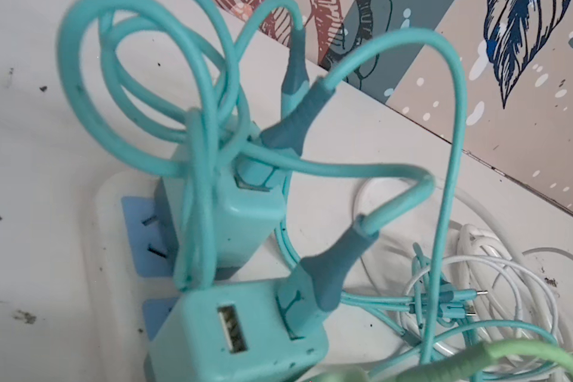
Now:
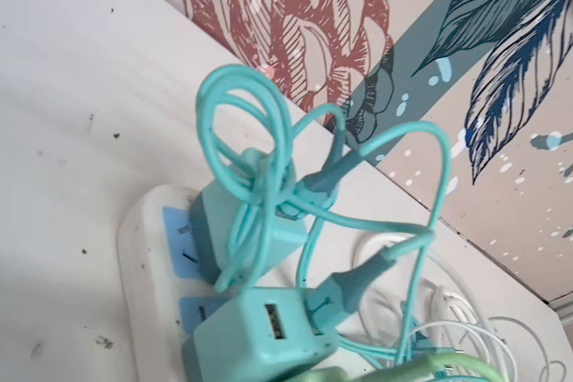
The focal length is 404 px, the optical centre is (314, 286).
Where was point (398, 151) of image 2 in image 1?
[409, 82]
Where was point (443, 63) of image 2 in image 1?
out of view
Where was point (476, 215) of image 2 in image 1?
[511, 144]
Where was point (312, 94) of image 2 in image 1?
[299, 28]
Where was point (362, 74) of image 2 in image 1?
out of view
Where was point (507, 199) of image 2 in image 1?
[547, 119]
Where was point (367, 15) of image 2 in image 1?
out of view
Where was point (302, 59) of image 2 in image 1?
out of view
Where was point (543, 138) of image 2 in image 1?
out of view
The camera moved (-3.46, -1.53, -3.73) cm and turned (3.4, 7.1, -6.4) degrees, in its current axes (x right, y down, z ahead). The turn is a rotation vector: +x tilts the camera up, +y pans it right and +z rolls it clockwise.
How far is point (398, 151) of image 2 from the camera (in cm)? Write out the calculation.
In image 1: (409, 82)
Lens distortion: small, but non-square pixels can throw off triangulation
Depth ≈ 49.0 cm
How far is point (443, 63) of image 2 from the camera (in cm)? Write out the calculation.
In image 1: out of view, so can't triangulate
Depth ≈ 41.4 cm
